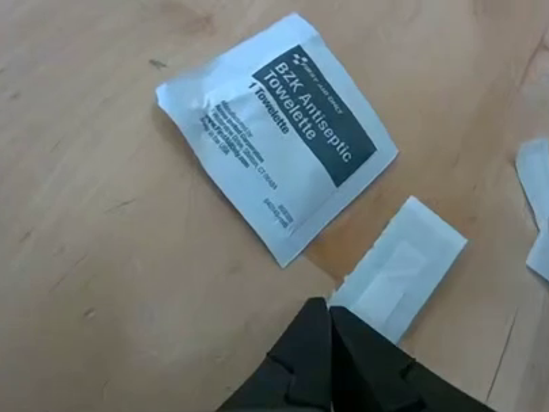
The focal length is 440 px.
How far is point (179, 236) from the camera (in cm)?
11.5
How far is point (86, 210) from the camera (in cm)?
10.9
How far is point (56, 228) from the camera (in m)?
0.106
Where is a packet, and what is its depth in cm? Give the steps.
Pixel: (274, 115)
Endpoints: (226, 53), (339, 210)
Span in pixels = sqrt((339 - 226)^2 + (210 - 53)^2) = 193 px
True span ≈ 5.5 cm
Depth = focal length * true span / span in pixels = 440 * 5.5 / 193 = 12.5 cm
